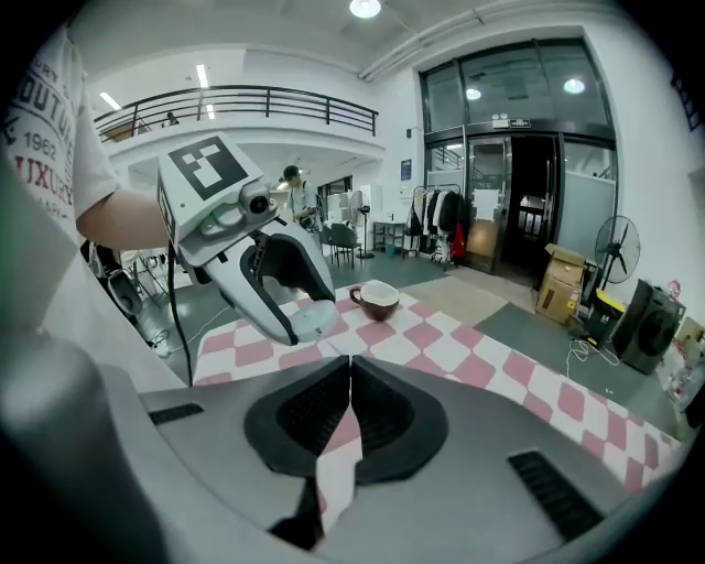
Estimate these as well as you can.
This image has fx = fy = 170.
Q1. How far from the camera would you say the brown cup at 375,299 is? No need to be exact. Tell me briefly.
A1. 0.4 metres from the camera.

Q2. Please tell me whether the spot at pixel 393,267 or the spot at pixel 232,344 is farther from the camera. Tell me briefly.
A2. It's the spot at pixel 393,267.

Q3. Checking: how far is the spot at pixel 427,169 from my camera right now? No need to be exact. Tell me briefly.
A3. 3.1 metres from the camera.

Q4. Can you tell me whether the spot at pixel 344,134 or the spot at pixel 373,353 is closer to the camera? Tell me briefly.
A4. The spot at pixel 373,353.

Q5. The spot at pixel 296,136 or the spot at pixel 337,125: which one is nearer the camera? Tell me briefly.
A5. Should be the spot at pixel 296,136.

